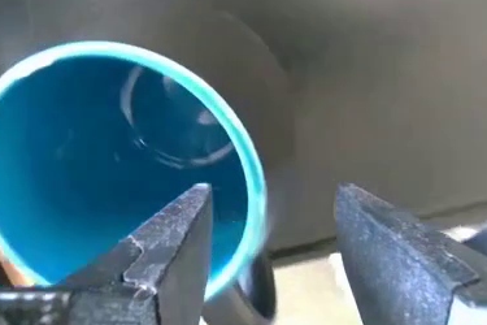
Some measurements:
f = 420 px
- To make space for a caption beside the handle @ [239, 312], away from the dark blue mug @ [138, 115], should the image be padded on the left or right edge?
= right
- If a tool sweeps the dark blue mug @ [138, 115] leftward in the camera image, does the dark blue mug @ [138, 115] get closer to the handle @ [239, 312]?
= no
